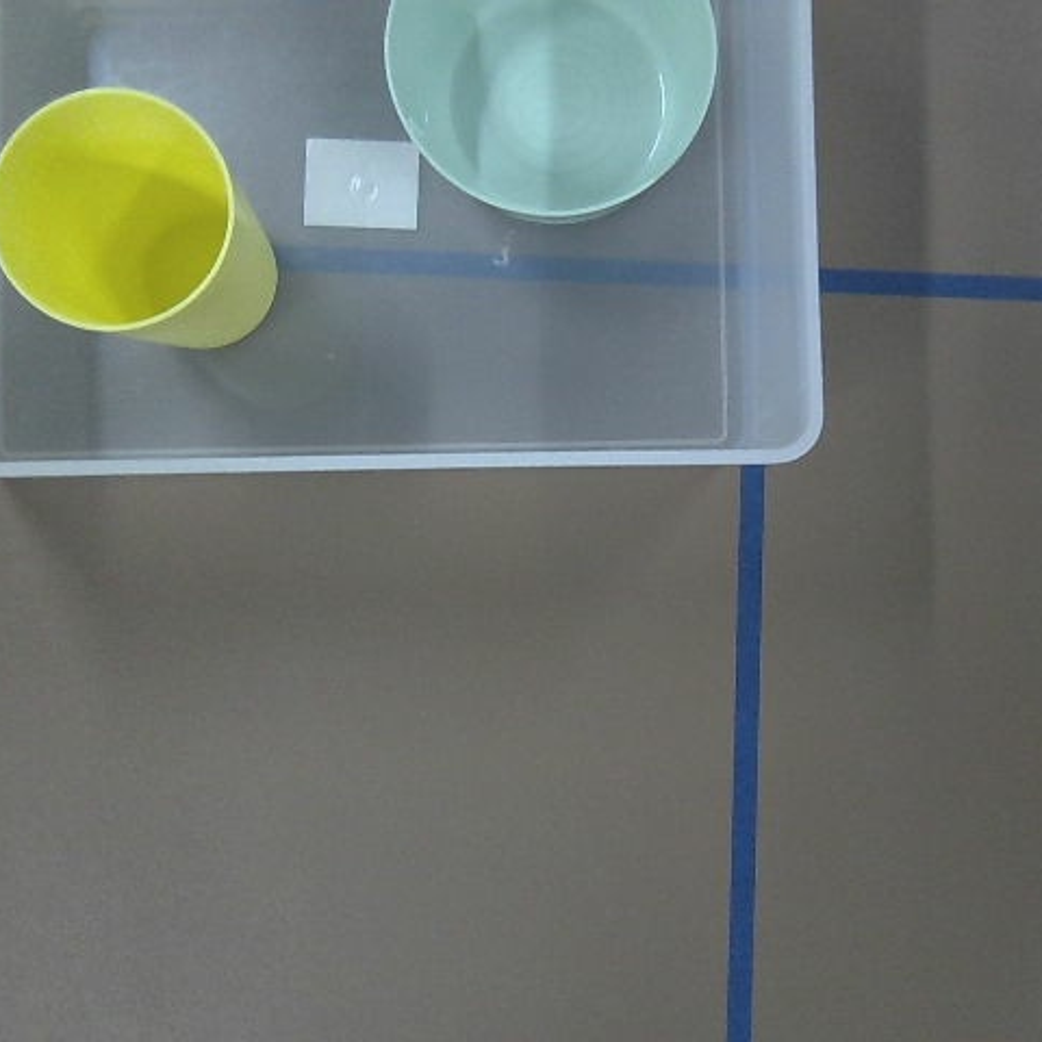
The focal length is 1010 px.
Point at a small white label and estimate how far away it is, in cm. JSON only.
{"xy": [359, 183], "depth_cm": 40.5}
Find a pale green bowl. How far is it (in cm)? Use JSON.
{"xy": [550, 98], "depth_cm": 40.7}
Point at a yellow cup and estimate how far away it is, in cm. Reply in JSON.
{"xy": [120, 218], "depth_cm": 37.6}
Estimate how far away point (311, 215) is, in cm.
40.4
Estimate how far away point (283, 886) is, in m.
0.398
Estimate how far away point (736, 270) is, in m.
0.407
